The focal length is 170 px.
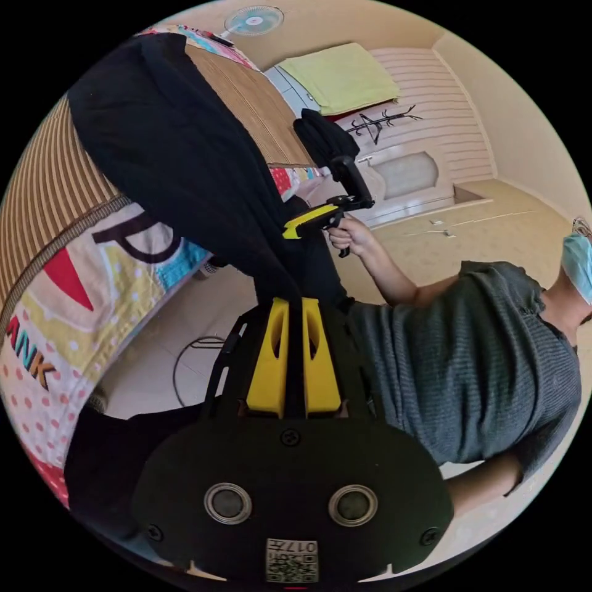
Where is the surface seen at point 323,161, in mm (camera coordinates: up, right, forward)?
(770, 134, 762)

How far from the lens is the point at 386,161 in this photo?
5.582ft

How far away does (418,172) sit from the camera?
1.671 m

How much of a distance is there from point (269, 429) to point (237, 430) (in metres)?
0.011

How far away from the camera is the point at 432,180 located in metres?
1.656

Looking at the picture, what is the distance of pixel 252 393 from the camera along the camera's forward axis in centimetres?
6.4

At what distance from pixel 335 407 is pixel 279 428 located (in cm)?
2.4

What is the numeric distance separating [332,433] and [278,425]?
18mm

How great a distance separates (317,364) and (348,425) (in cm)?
3.2

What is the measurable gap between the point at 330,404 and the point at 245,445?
3.6cm

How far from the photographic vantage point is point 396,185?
1935 mm

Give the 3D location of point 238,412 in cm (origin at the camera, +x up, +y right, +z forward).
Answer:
(-4.2, -2.3, 5.6)

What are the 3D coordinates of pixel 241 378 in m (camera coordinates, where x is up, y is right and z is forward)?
(-0.034, -0.025, 0.069)

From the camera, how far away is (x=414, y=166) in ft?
5.316

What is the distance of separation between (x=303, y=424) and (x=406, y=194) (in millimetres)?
2993

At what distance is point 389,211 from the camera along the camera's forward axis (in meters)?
2.289

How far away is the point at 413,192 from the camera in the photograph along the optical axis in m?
1.922

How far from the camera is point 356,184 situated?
271 mm
